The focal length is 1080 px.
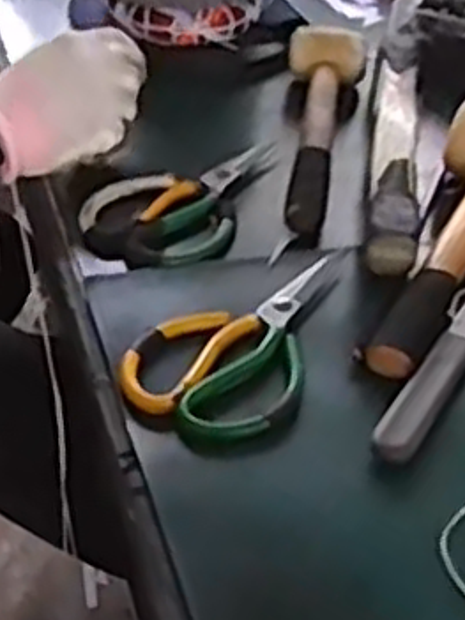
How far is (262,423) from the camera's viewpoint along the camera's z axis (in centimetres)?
60.8

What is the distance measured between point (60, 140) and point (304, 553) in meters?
0.40

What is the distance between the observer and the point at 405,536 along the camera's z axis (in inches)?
21.69

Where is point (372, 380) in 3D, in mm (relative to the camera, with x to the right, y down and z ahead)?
(83, 43, 663)

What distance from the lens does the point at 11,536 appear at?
149.7 centimetres

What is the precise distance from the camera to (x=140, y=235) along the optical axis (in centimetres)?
76.1

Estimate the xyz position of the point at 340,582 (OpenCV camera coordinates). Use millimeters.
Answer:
(52, 132, 521)

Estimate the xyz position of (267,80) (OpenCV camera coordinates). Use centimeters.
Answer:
(2.9, -20.1, 100.1)

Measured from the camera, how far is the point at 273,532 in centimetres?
54.7

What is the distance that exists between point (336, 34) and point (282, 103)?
8.3 cm

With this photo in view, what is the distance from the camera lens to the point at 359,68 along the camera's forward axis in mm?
946

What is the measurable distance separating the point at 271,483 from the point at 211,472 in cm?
3.3

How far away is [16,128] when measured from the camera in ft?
2.63

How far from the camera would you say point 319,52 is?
943 mm

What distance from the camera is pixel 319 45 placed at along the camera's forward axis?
944 mm

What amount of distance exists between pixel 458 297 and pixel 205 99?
0.39m
